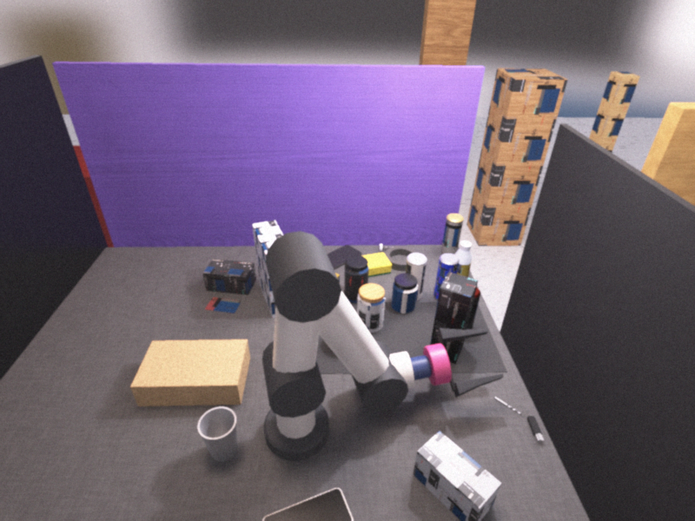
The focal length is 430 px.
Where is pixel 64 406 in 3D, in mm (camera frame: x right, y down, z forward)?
(-598, 309, 912)

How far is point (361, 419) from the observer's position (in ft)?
2.943

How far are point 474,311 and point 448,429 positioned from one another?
0.992 feet

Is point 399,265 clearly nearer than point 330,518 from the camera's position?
No

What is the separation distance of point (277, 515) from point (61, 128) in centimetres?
114.3

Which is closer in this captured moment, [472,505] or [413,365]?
[472,505]

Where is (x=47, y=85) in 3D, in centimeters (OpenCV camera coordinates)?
(-79.2, -46.2, 113.7)

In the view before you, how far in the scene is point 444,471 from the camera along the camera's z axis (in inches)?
28.68

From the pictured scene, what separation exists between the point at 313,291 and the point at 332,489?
1.298 feet

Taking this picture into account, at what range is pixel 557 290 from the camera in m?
1.295

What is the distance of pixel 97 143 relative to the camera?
1.318m

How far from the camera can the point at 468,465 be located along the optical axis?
73.8 centimetres

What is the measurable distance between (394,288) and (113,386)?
702 mm

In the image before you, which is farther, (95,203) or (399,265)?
(95,203)

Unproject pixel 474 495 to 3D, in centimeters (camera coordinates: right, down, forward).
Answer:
(20.6, 38.0, 69.7)

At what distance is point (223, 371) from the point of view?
918 millimetres

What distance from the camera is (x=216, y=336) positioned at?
109.3cm

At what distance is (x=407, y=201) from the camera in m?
1.472

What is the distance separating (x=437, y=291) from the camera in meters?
1.211

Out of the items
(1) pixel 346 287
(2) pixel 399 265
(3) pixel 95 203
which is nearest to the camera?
(1) pixel 346 287

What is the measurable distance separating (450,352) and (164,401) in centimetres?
64.2

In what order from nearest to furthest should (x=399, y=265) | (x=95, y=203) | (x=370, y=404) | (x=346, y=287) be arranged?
(x=370, y=404) → (x=346, y=287) → (x=399, y=265) → (x=95, y=203)

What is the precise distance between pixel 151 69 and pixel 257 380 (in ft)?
2.983
